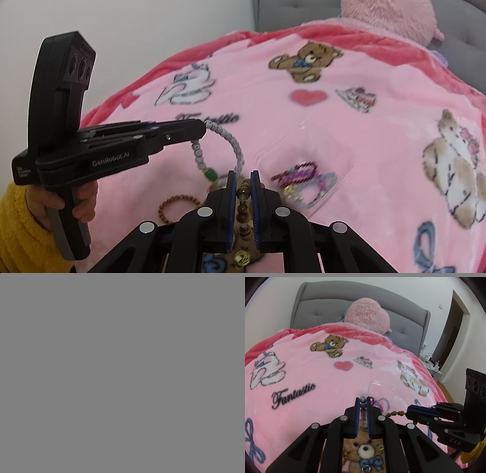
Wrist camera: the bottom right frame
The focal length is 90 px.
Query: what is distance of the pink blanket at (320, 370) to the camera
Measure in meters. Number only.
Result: 0.317
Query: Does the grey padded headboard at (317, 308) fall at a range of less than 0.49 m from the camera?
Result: no
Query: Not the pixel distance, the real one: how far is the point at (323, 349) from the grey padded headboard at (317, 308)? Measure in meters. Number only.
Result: 0.608
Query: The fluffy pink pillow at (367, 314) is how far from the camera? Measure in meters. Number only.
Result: 0.604
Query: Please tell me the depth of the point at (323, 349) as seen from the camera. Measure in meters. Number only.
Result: 0.441
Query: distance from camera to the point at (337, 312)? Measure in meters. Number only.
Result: 0.674
